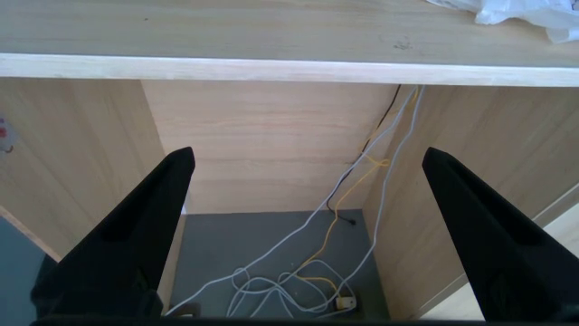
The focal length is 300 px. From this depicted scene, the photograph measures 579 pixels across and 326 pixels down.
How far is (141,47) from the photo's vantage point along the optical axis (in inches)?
7.88

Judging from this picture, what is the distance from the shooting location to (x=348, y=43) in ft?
0.760

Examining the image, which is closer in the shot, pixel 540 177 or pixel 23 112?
pixel 23 112

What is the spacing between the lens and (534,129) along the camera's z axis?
49.3 cm

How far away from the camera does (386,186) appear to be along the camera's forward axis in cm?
99.8

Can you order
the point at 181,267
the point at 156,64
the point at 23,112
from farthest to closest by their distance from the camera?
the point at 181,267 → the point at 23,112 → the point at 156,64

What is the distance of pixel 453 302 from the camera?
2.410 ft

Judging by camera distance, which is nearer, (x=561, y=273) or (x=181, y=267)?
(x=561, y=273)

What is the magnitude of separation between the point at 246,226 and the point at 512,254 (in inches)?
43.94

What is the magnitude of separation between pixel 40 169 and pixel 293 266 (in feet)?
2.725

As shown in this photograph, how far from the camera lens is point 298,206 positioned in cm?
119.1

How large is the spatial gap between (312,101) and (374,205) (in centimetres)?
48.1

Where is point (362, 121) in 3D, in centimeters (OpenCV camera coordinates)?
(21.3, -14.2, 90.1)

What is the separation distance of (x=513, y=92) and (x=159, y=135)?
83.4 cm

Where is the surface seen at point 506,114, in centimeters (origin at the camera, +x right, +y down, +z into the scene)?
(38.8, -10.0, 54.4)

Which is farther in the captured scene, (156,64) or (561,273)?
(156,64)

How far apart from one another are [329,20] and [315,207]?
983 mm

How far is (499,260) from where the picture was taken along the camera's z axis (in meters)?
0.086

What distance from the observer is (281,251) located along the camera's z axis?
110.3 cm

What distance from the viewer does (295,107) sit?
0.838 metres

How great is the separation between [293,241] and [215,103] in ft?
1.928

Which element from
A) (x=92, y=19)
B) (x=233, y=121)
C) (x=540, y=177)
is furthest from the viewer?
(x=233, y=121)

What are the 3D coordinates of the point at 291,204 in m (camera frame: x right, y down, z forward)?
(0.003, 0.135, 1.176)
